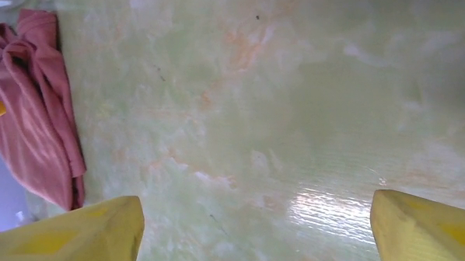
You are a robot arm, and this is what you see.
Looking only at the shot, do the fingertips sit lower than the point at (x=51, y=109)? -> Yes.
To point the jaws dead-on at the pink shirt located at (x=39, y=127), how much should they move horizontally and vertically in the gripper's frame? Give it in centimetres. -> Left by 26 centimeters, then down by 13 centimeters.
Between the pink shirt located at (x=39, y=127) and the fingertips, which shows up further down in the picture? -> The fingertips.
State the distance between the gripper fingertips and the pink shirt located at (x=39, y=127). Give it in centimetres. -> 38 centimeters.
